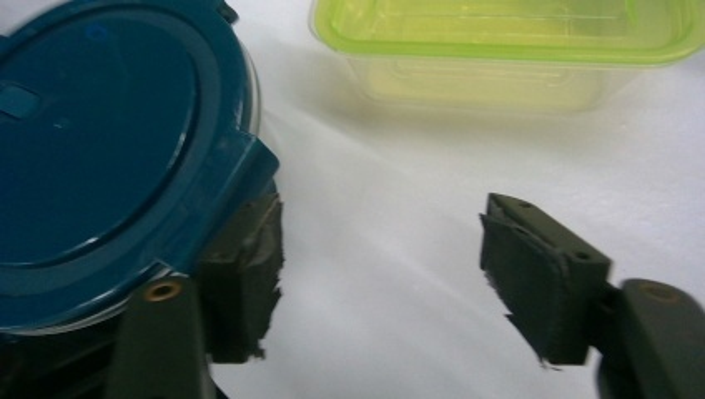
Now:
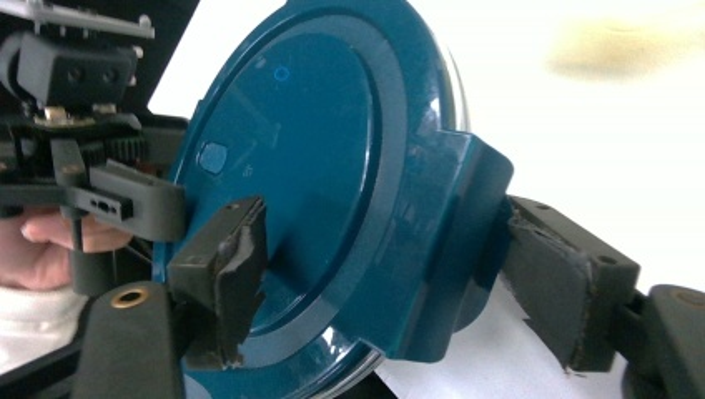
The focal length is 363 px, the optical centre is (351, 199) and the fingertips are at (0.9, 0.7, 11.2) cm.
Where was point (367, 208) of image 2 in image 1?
[172, 178]
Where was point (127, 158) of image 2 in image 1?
out of view
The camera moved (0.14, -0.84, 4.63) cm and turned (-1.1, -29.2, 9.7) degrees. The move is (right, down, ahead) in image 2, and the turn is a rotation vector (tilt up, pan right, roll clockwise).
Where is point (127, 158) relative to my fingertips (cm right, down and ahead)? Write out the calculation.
Match in image 1: out of view, so can't triangulate
Estimated depth ≈ 20.1 cm
Right of the camera ≈ -12.6 cm
Down from the camera ≈ -2.3 cm
From the fingertips = (right, down, depth) − fingertips = (-12.6, -2.3, 20.1) − (0.9, 0.7, 11.2) = (-13.5, -3.0, 8.9) cm
Is that point where the fingertips would close? no
